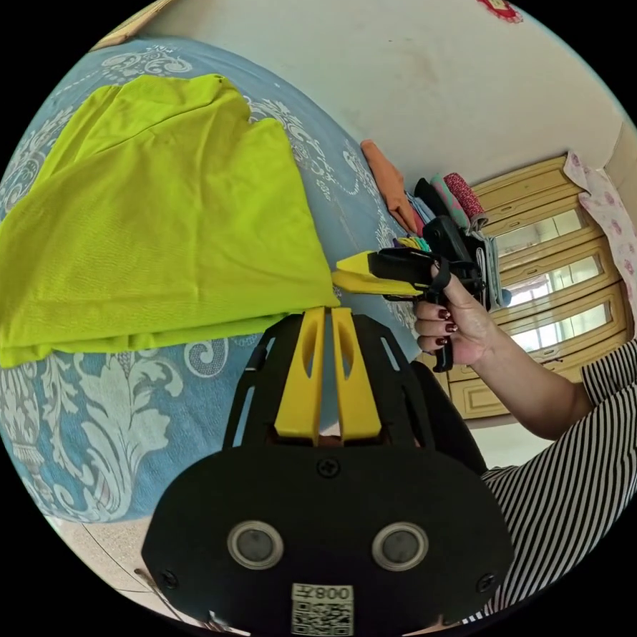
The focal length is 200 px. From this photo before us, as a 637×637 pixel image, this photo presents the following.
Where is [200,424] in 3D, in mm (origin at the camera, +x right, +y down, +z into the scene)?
(-98, 87, 136)

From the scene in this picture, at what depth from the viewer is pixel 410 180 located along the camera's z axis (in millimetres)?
1177

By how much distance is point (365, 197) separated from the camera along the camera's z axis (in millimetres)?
615

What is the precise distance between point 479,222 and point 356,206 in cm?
105.8

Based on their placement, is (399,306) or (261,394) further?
(399,306)

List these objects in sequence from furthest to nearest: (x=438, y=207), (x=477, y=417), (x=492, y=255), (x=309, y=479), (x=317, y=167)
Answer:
1. (x=477, y=417)
2. (x=438, y=207)
3. (x=492, y=255)
4. (x=317, y=167)
5. (x=309, y=479)

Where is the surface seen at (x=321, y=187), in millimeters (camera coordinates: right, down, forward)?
(3, -297, 403)

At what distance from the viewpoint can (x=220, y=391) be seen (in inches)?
6.36

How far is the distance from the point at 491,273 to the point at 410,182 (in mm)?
893

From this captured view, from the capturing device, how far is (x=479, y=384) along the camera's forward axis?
141.7 cm

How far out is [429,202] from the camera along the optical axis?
1123 millimetres

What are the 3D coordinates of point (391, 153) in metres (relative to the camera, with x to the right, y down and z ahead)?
(0.442, -1.016, 0.941)

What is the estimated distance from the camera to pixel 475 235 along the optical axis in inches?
35.28

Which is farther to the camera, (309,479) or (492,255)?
(492,255)

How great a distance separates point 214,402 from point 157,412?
5.0cm

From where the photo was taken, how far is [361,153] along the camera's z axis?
802 millimetres

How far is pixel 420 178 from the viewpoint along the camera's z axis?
1.098 m

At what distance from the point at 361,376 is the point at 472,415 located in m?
2.204

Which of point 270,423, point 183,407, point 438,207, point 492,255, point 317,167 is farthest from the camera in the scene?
point 438,207

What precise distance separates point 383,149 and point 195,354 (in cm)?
136.7

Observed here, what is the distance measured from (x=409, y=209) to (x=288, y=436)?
45.80 inches

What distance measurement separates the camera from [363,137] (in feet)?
2.683

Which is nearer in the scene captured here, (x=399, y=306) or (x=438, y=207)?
(x=399, y=306)
